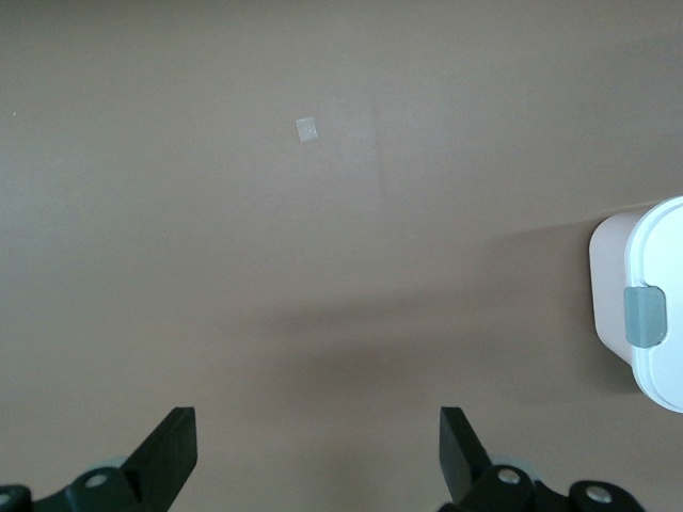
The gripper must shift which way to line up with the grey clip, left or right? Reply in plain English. Right, judging by the image.
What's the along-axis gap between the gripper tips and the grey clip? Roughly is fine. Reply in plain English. 26 cm along the approach axis.
